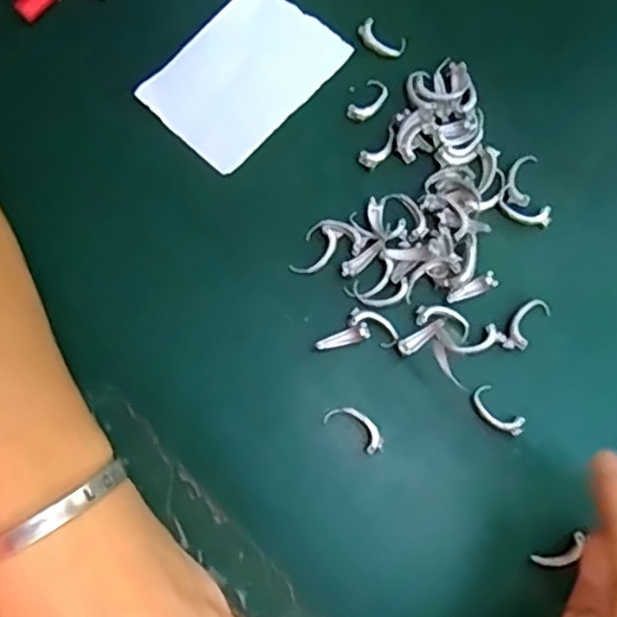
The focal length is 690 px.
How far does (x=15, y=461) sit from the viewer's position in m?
0.196

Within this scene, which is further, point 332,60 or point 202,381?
point 332,60

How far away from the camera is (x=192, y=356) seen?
0.263m

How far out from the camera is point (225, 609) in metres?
0.239

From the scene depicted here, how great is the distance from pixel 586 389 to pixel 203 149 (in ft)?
0.572

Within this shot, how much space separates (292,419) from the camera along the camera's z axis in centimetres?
25.6

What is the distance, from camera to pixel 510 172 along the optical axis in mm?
276

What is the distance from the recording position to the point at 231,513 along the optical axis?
25.0 centimetres

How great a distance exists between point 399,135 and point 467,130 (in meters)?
0.028

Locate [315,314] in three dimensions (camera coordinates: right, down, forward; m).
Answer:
(0.003, 0.002, 0.265)

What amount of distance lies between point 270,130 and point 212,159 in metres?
0.027

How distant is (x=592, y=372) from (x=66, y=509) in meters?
0.190

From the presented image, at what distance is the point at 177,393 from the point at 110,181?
9.4cm

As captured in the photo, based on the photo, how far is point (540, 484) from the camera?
0.254 meters

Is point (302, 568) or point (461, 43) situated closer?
point (302, 568)

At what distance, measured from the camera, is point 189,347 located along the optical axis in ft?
0.867

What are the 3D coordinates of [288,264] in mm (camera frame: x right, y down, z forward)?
(-8, -17, 267)

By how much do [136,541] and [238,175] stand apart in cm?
14.3

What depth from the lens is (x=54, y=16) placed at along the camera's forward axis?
0.287 meters

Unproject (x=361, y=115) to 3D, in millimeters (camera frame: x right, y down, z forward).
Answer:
(21, -78, 279)

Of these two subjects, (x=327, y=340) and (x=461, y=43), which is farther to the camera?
(x=461, y=43)
